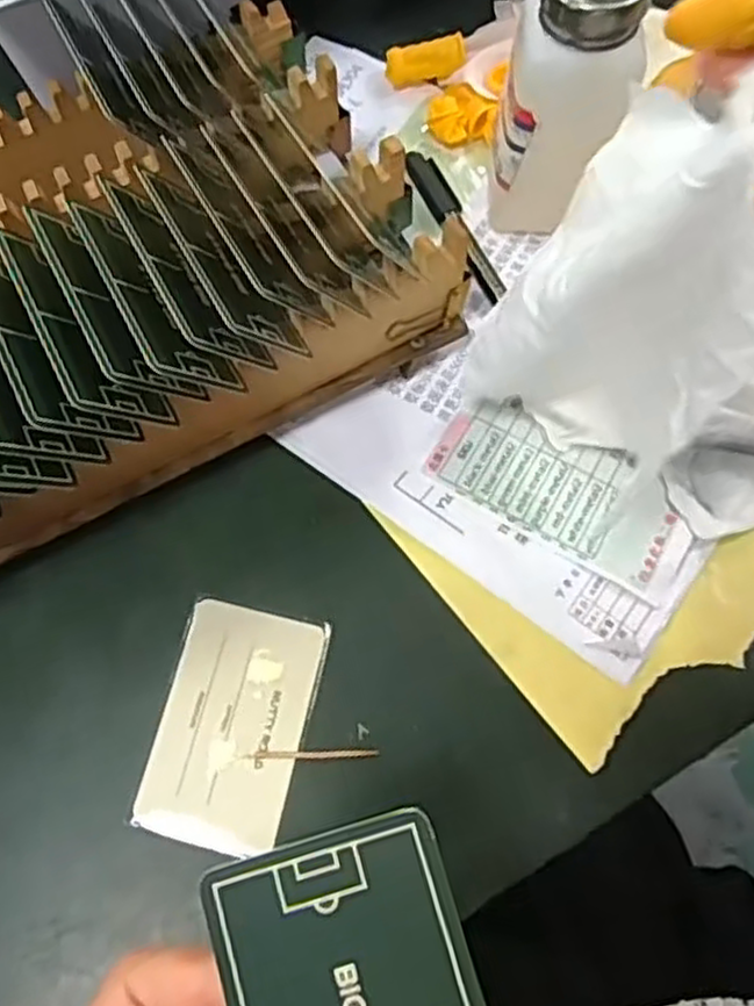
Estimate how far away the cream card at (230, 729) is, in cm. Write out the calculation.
Opposite edges: (262, 612), (197, 848)
Actual size ≈ 9.4 cm
Size in the image = √((262 - 197)² + (848 - 612)²) = 245 px
Focal length ≈ 830 px
Depth = focal length × actual size / size in the image = 830 × 9.4 / 245 = 31.8 cm
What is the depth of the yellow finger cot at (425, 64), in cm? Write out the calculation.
Opposite edges: (385, 71), (467, 53)
Actual size ≈ 4.6 cm
Size in the image = √((467 - 385)² + (71 - 53)²) = 84 px
Depth = focal length × actual size / size in the image = 830 × 4.6 / 84 = 45.5 cm
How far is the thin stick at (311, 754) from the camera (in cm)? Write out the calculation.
Opposite edges: (245, 757), (378, 753)
Actual size ≈ 5.0 cm
Size in the image = √((378 - 245)² + (757 - 753)²) = 133 px
Depth = focal length × actual size / size in the image = 830 × 5.0 / 133 = 31.2 cm
